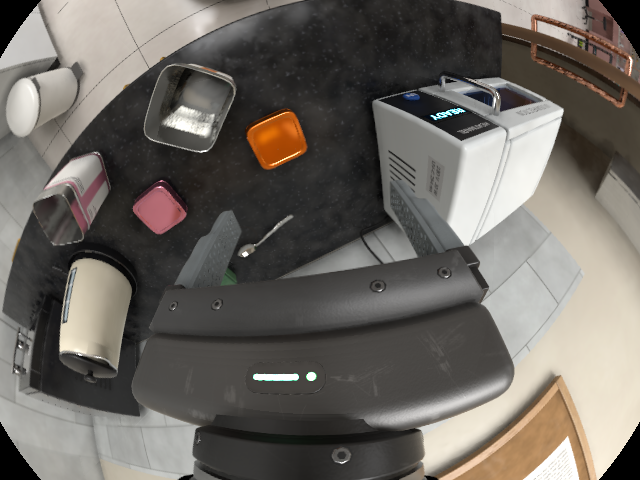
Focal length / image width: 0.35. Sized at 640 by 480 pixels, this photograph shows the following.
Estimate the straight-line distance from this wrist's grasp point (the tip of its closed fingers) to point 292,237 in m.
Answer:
0.324

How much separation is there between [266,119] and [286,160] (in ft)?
0.241

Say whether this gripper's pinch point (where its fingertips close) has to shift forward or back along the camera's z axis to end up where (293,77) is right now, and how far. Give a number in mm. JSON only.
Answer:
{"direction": "forward", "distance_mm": 97}

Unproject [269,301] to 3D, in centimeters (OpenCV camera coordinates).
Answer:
(-1.5, 1.8, 6.3)

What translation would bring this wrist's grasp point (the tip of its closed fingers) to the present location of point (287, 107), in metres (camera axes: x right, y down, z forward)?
(-0.040, -0.167, 0.127)

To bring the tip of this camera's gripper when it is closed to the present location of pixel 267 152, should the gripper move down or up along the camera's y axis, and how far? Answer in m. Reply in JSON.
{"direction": "up", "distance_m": 0.105}

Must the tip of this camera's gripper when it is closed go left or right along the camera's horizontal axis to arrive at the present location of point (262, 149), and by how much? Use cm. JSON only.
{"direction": "left", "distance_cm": 7.6}

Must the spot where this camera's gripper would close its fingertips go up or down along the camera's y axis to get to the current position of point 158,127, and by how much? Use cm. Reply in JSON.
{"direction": "up", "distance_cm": 9.3}

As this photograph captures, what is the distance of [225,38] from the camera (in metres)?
0.175

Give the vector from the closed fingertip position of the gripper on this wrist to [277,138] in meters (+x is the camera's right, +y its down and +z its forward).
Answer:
(-0.054, -0.122, 0.140)

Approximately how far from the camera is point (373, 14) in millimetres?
198

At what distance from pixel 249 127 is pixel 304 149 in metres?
0.091

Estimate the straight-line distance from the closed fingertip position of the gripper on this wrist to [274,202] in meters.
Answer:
0.255

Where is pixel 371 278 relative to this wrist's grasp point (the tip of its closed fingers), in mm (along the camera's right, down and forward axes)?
(21, 34, -88)

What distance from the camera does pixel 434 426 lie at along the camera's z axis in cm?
26.7

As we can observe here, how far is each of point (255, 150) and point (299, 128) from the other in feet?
0.232

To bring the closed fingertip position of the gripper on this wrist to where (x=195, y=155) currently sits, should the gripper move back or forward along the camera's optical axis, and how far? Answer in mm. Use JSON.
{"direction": "forward", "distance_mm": 122}

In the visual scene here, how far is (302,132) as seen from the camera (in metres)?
0.298

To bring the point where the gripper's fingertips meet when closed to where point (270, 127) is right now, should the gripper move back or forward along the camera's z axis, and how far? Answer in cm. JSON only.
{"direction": "forward", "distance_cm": 12.5}

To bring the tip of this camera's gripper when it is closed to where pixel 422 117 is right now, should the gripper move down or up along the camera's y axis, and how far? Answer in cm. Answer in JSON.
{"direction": "up", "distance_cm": 12.9}
